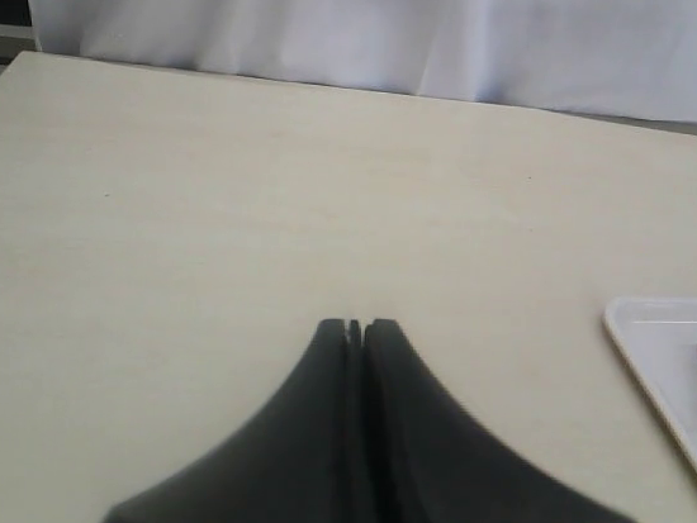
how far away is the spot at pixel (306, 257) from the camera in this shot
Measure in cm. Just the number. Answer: 43.1
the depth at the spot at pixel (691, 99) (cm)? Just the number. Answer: 67.4
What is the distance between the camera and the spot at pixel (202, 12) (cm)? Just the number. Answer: 61.1
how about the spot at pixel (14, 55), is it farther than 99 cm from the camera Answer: no
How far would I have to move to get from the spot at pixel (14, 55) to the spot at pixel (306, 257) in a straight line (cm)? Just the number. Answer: 46.8
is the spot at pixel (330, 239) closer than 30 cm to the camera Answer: no
